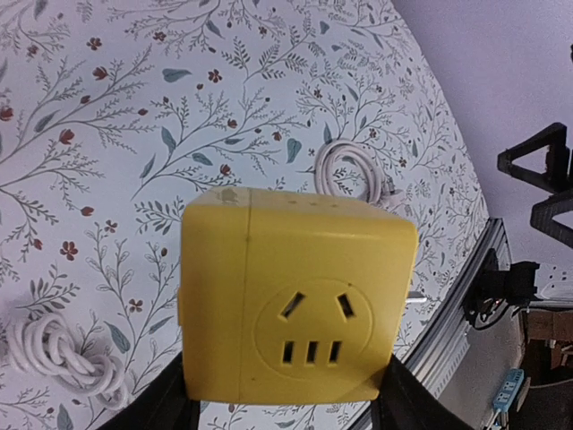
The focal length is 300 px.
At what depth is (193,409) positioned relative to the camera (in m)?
0.084

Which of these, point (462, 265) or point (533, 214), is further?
point (462, 265)

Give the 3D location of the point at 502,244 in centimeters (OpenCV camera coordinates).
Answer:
(58.3, 9.0, 66.8)

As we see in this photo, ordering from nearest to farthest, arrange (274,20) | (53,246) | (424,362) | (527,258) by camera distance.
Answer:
(53,246), (274,20), (424,362), (527,258)

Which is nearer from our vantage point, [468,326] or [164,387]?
[164,387]

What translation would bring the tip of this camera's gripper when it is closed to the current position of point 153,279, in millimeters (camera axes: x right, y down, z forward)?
(-121, 12, 169)

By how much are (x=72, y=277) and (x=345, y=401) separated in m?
0.252

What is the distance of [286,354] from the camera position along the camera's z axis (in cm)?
7.4

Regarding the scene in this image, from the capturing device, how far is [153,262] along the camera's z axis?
0.264 m

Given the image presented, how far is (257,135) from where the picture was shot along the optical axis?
1.098 feet

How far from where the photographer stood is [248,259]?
6.8 cm

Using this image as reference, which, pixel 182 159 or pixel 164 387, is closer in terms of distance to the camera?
pixel 164 387

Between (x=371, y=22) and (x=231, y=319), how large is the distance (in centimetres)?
58.7

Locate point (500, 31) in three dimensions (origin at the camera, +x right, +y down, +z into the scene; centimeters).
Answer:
(45.0, -37.0, 44.7)

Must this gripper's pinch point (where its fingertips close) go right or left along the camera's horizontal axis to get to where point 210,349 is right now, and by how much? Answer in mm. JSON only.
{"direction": "left", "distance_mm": 19}

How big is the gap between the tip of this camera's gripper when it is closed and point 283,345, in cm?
2.8

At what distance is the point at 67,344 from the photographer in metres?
0.188

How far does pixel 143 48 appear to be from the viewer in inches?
10.84

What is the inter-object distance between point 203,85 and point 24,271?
262mm

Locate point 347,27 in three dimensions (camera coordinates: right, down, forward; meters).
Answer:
(0.108, -0.309, 0.446)

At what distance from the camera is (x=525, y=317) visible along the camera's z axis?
2.436ft

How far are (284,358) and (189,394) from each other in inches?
1.18

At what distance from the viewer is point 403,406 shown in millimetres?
66

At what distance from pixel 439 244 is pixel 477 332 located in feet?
0.906

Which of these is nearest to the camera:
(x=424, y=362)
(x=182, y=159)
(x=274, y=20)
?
(x=182, y=159)

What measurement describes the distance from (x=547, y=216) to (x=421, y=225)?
13.16 inches

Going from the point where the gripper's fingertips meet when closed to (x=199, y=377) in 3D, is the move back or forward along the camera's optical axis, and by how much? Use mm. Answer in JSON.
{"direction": "back", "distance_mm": 21}
